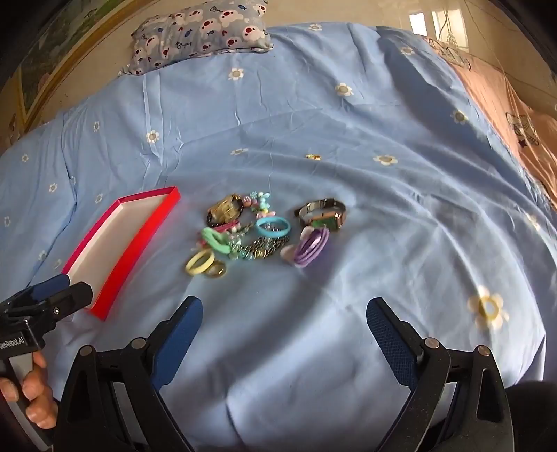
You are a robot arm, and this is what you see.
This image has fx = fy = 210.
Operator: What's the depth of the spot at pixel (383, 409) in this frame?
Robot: 9.9 centimetres
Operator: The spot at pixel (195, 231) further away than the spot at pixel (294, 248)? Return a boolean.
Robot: true
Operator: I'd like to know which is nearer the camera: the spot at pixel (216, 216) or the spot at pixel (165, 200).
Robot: the spot at pixel (216, 216)
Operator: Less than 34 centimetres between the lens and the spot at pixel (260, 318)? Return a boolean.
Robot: true
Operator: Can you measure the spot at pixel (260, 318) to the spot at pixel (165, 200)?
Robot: 31.4 centimetres
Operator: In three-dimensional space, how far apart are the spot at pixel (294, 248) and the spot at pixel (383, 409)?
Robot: 18.8 centimetres
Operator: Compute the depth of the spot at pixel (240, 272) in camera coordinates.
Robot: 23.0 centimetres
